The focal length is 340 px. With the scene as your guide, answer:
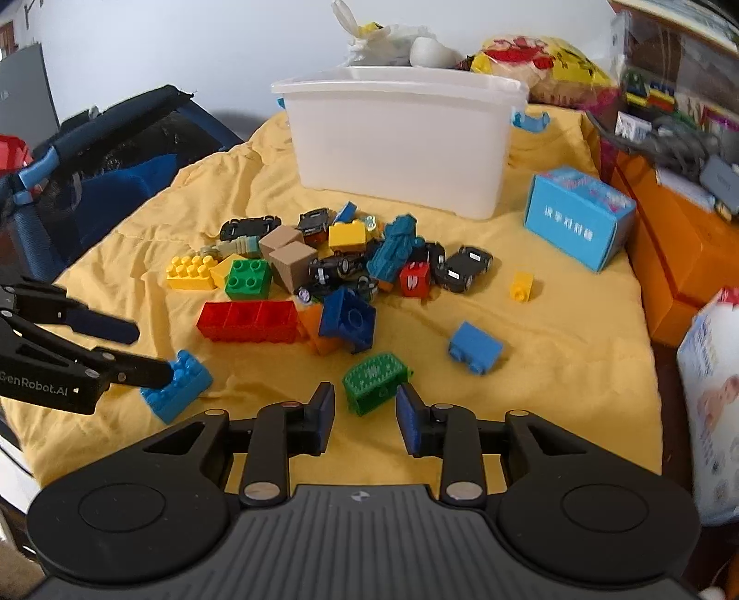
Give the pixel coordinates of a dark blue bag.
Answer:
[116,153]

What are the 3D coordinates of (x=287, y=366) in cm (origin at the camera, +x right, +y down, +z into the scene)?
(-5.1, 3.7, 22.0)

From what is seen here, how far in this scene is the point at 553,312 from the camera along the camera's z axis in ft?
0.773

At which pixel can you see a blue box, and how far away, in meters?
(580, 217), 0.266 meters

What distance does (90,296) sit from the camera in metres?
0.277

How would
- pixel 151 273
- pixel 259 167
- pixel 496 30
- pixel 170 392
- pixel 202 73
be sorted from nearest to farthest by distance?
1. pixel 170 392
2. pixel 151 273
3. pixel 259 167
4. pixel 496 30
5. pixel 202 73

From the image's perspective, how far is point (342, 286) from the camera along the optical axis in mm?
246

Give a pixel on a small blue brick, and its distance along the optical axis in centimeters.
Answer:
(475, 346), 20.6 centimeters

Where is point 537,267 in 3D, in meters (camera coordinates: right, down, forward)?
(0.152, -0.038, 0.278)

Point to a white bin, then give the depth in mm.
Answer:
(402,139), 303 mm

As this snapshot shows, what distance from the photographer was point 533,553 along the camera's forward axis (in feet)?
0.129

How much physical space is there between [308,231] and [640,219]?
1.152ft

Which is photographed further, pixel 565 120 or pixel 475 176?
pixel 565 120

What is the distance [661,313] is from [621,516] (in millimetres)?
262

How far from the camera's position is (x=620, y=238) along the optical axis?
0.268 m

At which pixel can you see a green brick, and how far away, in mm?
(375, 382), 187 mm

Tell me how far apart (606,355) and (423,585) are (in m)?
0.230

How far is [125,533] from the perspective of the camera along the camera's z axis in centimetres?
3.7

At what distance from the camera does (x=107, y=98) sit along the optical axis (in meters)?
1.001

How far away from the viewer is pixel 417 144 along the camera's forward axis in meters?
0.301

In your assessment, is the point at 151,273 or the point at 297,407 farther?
the point at 151,273

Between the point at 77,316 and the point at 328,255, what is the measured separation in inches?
8.19
